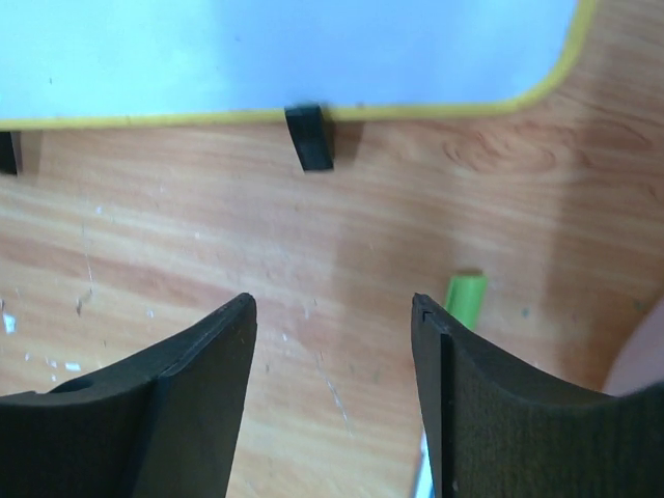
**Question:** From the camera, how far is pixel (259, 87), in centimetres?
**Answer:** 16.0 centimeters

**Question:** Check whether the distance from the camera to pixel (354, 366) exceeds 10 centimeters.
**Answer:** yes

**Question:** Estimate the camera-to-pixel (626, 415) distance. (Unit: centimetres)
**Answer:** 3.8 centimeters

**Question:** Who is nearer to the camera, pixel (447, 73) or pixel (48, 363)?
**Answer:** pixel (447, 73)

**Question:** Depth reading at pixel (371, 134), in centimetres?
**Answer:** 19.4 centimeters

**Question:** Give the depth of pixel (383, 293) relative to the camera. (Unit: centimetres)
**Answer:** 20.1 centimeters

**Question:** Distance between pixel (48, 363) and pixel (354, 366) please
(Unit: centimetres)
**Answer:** 16.1 centimeters

